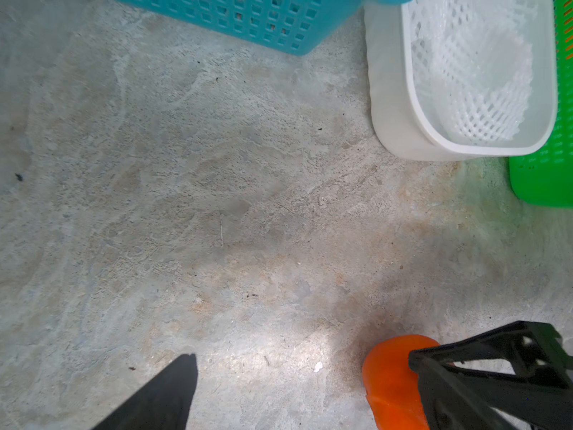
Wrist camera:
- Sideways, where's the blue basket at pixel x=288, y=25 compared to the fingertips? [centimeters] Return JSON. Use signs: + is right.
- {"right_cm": -1.5}
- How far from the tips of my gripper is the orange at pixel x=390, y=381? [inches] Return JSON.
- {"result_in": 4.4}
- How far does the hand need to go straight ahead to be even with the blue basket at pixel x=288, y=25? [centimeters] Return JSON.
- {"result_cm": 13.6}
